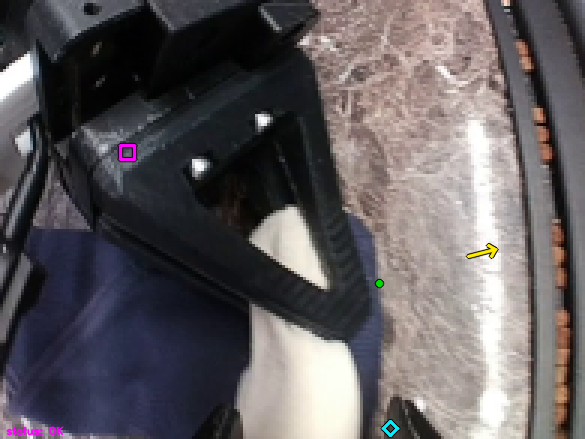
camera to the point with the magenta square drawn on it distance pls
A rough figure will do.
3 inches
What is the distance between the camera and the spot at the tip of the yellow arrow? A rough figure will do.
5 inches
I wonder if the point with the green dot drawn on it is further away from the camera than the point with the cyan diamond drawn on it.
yes
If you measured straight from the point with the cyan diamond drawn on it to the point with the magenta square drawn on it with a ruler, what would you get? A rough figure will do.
3 inches
